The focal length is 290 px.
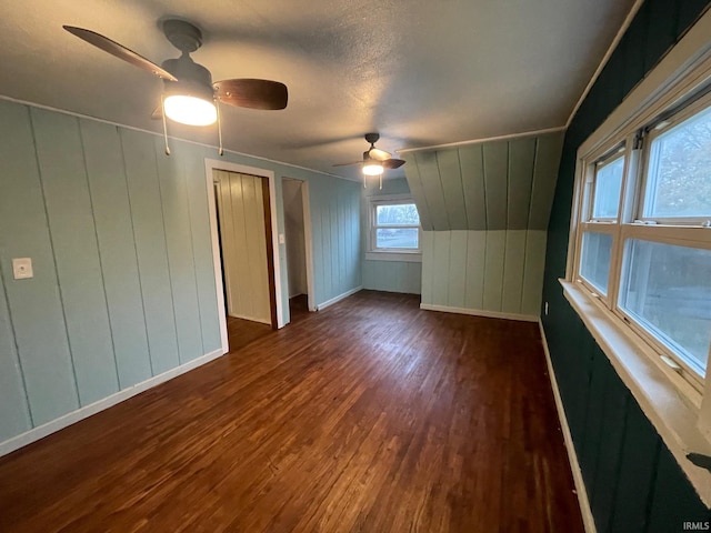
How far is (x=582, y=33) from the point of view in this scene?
1.27 meters

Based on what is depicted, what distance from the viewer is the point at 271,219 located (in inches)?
140

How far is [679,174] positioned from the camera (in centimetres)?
97

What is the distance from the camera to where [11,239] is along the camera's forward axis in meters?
1.77

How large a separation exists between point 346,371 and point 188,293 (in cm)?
169

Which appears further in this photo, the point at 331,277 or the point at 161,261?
the point at 331,277

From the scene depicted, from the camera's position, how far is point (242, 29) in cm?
120

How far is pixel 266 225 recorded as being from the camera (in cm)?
357

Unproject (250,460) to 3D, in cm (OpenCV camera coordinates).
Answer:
(-63, 116, 172)

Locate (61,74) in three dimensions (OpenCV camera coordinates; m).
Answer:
(-1.52, -0.99, 1.48)

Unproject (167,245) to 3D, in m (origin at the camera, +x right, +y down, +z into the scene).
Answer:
(-1.68, -0.18, 2.56)

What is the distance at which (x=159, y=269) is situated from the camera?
2520mm

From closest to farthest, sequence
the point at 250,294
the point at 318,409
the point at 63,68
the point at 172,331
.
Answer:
the point at 63,68, the point at 318,409, the point at 172,331, the point at 250,294

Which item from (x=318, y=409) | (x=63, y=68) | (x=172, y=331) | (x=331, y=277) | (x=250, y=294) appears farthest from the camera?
(x=331, y=277)

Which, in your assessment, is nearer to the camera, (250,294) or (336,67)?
(336,67)

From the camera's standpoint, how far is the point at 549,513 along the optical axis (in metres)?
1.37

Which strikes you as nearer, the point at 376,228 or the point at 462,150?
the point at 462,150

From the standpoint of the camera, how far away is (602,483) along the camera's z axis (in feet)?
3.81

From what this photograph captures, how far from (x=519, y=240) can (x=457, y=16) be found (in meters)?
3.34

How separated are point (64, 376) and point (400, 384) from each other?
2.50 m

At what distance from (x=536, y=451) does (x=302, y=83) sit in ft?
8.50

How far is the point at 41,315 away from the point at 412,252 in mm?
4759

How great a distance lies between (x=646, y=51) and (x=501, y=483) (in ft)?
6.65
